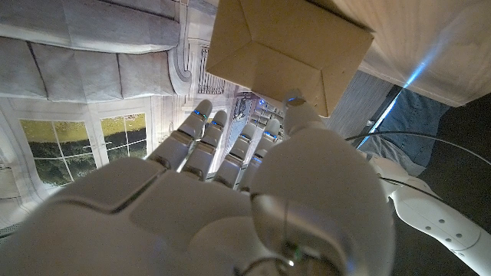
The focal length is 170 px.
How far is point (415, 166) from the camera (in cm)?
99.8
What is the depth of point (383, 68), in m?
0.36
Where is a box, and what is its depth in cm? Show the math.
Location: (284, 46)
Edge pixels: (215, 19), (352, 77)
Size in the image = √((352 − 215)² + (77 − 19)²) = 149 px
True size ≈ 14.5 cm
Distance from the camera = focal length × true size ÷ size in the image = 170 × 14.5 ÷ 149 = 16.5 cm
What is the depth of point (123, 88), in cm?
59.8
